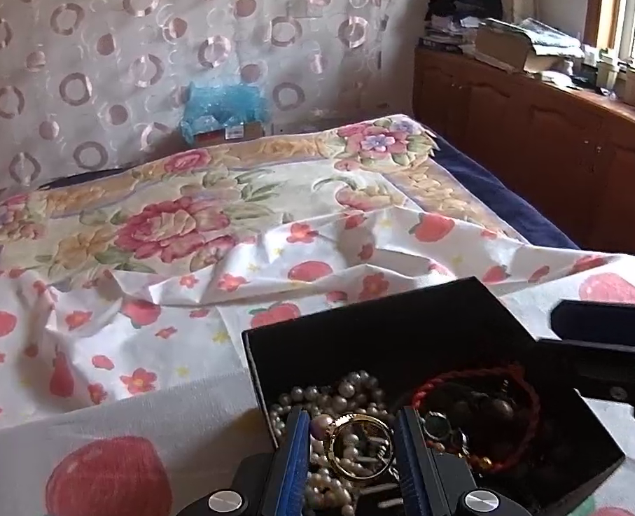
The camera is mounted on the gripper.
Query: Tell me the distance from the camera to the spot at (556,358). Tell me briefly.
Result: Estimated at 13.0 centimeters.
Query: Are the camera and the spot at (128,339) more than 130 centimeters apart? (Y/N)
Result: N
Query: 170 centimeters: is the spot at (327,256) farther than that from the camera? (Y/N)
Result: N
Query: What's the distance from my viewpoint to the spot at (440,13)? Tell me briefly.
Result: The depth is 181.7 centimeters.
